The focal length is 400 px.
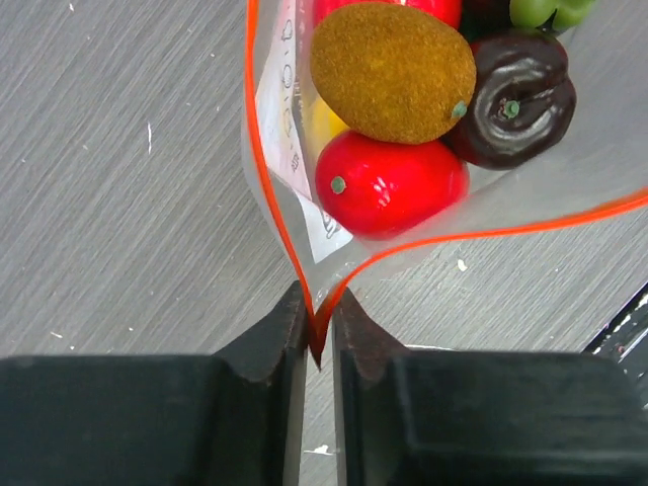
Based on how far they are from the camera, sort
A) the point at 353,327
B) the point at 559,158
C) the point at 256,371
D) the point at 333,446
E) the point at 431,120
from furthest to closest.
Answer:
1. the point at 333,446
2. the point at 559,158
3. the point at 431,120
4. the point at 353,327
5. the point at 256,371

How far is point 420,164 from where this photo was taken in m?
0.176

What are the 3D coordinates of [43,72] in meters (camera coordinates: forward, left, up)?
(0.323, 0.232, 0.142)

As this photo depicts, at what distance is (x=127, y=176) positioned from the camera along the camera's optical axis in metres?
0.323

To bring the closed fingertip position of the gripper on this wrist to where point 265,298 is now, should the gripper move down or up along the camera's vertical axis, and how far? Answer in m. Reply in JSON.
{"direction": "down", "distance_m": 0.026}

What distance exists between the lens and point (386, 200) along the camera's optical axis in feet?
0.568

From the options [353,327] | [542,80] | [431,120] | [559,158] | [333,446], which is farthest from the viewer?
[333,446]

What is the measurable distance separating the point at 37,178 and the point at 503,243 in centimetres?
38.3

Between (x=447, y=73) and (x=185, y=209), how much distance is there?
242 millimetres

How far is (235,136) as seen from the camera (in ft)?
1.036

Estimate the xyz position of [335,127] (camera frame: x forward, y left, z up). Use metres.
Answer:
(0.191, -0.006, 0.057)

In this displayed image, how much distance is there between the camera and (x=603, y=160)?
11.69 inches

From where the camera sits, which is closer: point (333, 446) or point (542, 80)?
point (542, 80)

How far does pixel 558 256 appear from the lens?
305 millimetres

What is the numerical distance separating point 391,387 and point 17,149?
1.311ft

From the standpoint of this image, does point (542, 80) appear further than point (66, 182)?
No

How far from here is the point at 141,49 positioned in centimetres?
31.7

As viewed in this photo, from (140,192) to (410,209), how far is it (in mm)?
241

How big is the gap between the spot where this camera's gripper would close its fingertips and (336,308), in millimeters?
35

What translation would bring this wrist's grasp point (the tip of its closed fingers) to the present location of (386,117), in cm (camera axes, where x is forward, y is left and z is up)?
(0.5, -2.6, 6.7)

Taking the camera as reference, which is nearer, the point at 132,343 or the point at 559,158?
the point at 559,158

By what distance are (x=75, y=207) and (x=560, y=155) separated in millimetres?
389

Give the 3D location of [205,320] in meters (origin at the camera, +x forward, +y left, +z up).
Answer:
(0.326, 0.098, -0.062)

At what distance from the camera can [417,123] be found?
0.511 feet

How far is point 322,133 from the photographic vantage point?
19.3 cm

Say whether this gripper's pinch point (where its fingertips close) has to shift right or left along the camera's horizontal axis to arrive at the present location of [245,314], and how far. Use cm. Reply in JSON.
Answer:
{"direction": "left", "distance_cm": 6.2}

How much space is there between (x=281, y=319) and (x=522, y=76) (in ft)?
0.494
